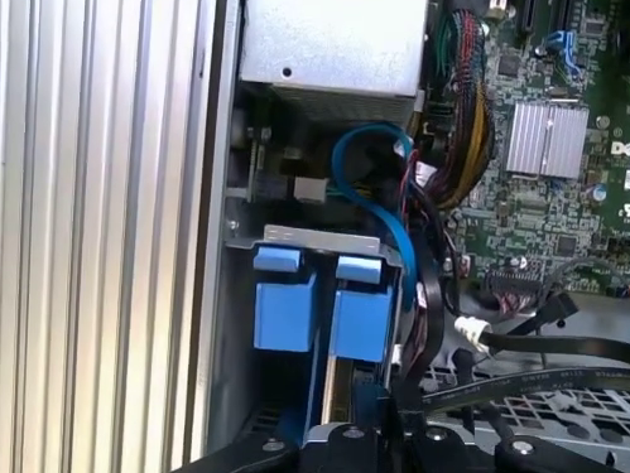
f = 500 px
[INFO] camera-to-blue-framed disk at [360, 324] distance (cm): 18.8
